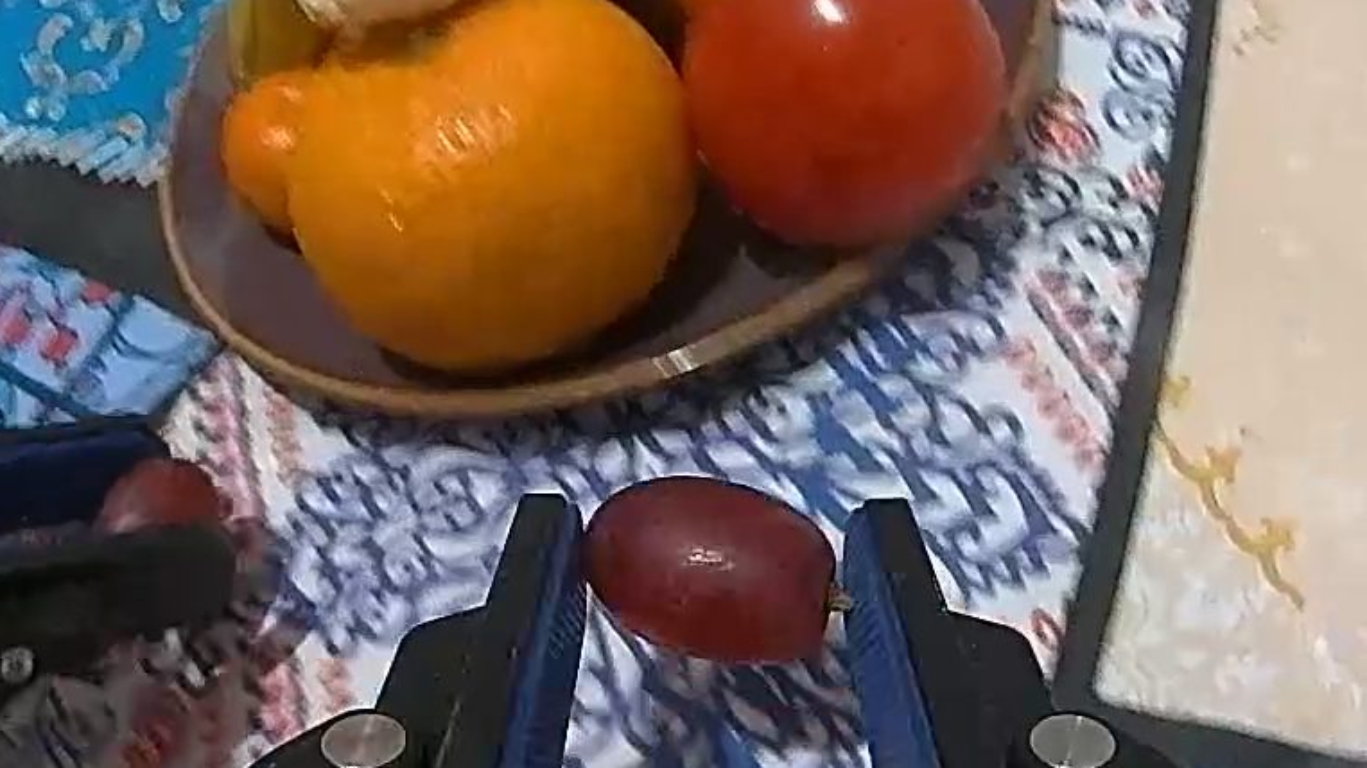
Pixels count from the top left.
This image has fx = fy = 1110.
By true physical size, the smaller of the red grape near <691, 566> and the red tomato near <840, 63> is the red grape.
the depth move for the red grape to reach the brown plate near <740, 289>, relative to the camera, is farther
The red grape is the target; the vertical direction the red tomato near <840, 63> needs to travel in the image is down.
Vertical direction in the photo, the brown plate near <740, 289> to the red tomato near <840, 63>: up.
